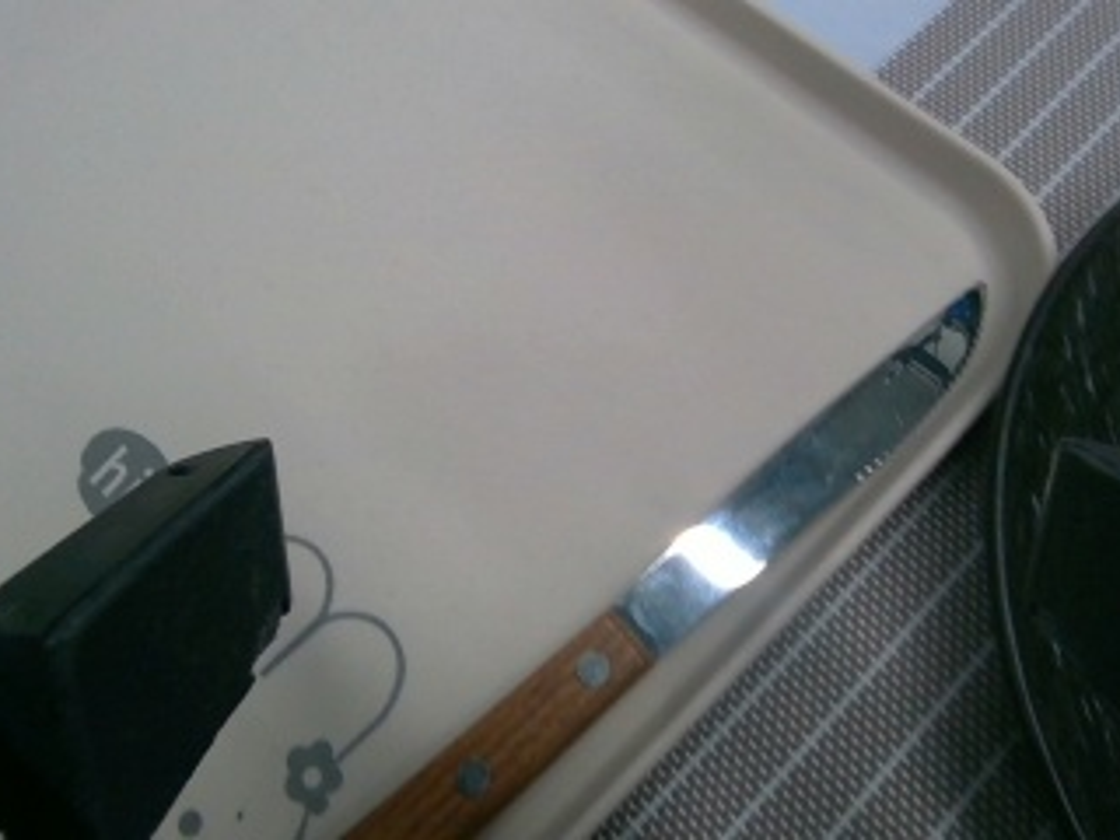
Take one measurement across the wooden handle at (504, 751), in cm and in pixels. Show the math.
Real size ≈ 1.3 cm
Edge pixels: (480, 722), (530, 781)
Apparent size = sqrt((530 - 480)^2 + (781 - 722)^2) = 77 px
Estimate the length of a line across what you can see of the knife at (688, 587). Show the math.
Real size ≈ 1.4 cm
Edge pixels: (660, 556), (709, 611)
Apparent size = sqrt((709 - 660)^2 + (611 - 556)^2) = 74 px
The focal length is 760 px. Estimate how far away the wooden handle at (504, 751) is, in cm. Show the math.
Distance from the camera = focal length * real size / apparent size = 760 * 1.3 / 77 = 12.8 cm
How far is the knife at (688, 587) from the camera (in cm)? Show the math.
Distance from the camera = focal length * real size / apparent size = 760 * 1.4 / 74 = 14.4 cm
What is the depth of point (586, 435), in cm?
16.0
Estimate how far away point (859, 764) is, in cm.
13.7
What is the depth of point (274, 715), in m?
0.145
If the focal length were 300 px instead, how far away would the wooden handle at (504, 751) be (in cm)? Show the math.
Distance from the camera = focal length * real size / apparent size = 300 * 1.3 / 77 = 5.1 cm
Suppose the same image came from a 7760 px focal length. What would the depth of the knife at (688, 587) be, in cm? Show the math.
Distance from the camera = focal length * real size / apparent size = 7760 * 1.4 / 74 = 146.8 cm
